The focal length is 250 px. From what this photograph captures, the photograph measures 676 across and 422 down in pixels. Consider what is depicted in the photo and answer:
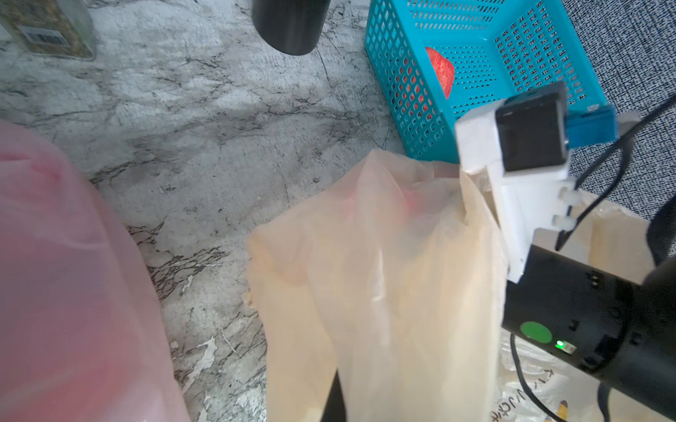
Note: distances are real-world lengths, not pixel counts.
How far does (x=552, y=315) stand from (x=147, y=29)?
0.378m

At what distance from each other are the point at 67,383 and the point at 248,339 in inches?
4.73

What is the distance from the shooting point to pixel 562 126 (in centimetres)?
9.8

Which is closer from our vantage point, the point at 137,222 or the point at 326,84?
the point at 137,222

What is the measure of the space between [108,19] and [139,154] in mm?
123

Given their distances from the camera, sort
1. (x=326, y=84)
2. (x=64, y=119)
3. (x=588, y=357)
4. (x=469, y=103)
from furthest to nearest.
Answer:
(x=469, y=103) → (x=326, y=84) → (x=64, y=119) → (x=588, y=357)

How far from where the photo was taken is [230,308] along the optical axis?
217 mm

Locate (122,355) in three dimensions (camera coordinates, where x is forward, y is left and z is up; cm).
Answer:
(12.6, 10.4, -6.6)

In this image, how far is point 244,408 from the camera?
0.671 feet

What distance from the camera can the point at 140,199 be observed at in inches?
8.42

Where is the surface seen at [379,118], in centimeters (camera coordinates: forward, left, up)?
(32.2, -5.5, 11.1)

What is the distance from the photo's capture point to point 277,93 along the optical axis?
0.279 metres

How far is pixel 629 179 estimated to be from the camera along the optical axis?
16.26 inches

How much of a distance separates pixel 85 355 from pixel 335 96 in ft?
0.948

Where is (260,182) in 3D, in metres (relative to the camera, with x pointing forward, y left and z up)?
(0.250, 0.074, 0.026)

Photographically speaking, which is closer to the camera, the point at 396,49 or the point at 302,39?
the point at 396,49

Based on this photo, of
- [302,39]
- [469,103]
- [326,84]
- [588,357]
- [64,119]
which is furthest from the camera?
[469,103]

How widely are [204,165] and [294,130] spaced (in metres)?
0.095

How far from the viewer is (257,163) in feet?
0.831

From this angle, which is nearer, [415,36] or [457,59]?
[415,36]

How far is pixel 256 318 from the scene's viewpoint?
222 mm

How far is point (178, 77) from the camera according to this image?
24.7 cm

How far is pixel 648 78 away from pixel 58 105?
72.8cm
